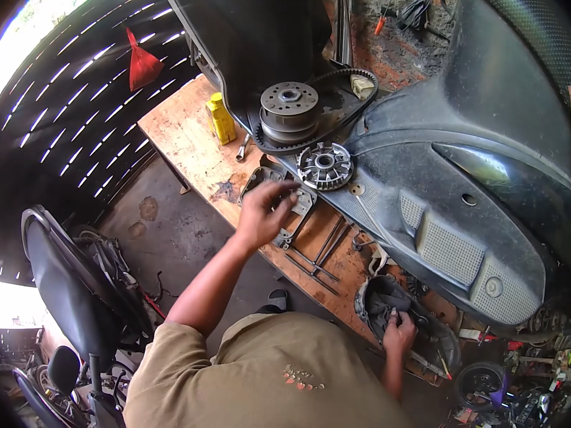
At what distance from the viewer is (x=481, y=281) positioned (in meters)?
0.196

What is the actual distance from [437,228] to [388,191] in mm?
102

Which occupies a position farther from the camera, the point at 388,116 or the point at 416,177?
the point at 388,116

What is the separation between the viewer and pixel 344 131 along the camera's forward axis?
17.45 inches

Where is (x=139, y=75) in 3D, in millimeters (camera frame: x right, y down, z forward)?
(-786, -737, 803)

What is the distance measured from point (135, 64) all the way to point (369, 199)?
126.7 centimetres

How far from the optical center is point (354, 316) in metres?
0.577

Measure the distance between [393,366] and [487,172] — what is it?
0.442m

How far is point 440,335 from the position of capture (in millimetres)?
508

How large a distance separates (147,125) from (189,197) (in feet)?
2.411

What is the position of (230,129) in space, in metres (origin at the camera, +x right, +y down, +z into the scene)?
(-0.178, -0.268, 0.652)

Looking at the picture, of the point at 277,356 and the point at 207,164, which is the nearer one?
the point at 277,356

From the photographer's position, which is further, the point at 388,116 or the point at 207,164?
the point at 207,164

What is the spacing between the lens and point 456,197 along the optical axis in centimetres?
21.6

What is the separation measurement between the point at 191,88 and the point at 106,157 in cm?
90.8

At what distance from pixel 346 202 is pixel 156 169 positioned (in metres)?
1.542

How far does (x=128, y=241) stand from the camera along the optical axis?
1.283 m

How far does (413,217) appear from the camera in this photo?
0.274 meters

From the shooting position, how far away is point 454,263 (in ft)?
0.733

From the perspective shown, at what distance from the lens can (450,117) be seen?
19.7cm

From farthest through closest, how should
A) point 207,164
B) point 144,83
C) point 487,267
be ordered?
1. point 144,83
2. point 207,164
3. point 487,267

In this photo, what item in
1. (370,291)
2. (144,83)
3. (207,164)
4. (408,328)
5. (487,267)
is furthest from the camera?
(144,83)

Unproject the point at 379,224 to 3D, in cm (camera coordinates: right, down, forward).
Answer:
(14.5, 1.5, 31.8)
